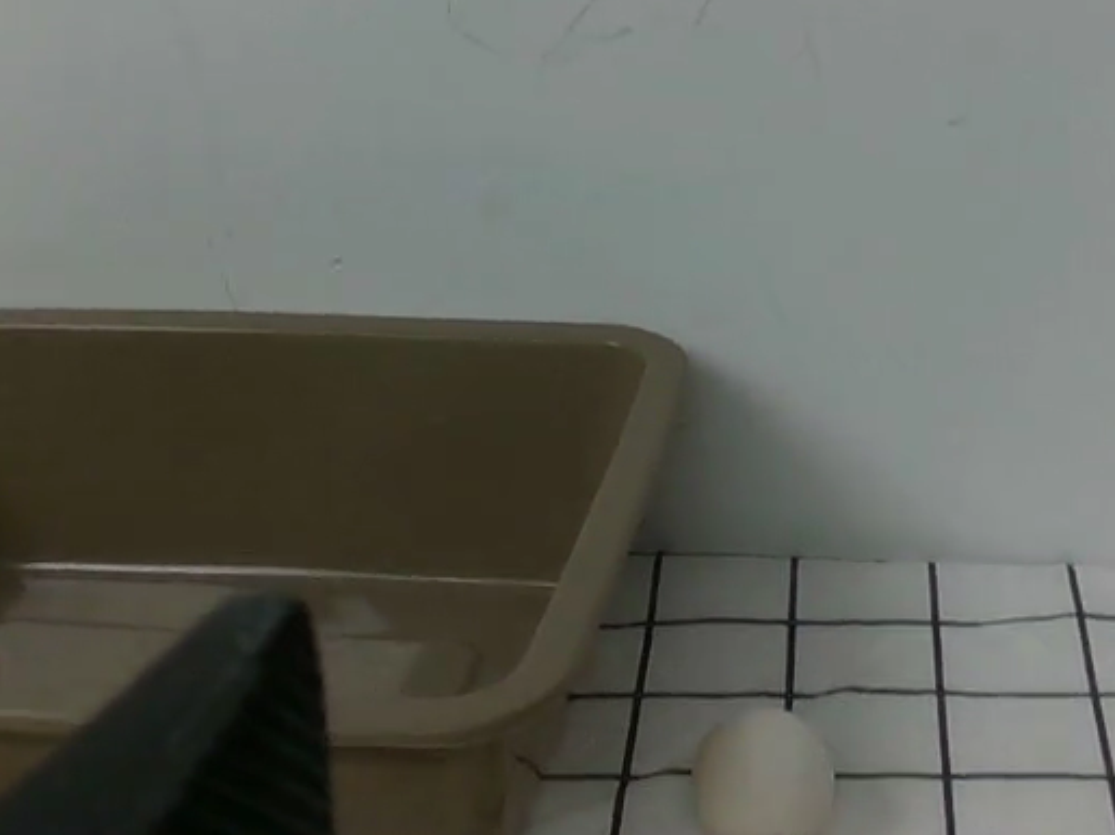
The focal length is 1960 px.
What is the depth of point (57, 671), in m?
0.646
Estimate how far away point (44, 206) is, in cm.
68.7
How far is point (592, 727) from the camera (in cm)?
60.6
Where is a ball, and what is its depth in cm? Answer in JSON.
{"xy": [761, 777], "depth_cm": 53.9}
